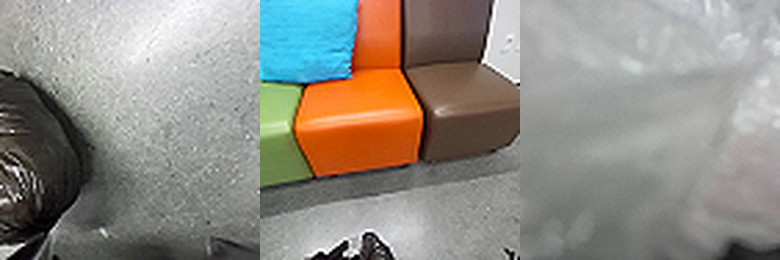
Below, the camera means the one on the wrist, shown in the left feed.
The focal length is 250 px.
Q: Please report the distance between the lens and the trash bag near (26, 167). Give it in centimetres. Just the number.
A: 32.3
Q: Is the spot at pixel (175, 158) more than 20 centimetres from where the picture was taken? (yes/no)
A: yes
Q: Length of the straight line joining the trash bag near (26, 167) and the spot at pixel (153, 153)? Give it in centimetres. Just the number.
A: 18.4
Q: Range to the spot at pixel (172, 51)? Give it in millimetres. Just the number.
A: 329
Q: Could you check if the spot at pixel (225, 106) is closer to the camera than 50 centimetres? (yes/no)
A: yes
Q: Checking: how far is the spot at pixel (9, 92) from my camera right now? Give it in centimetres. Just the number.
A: 37.6
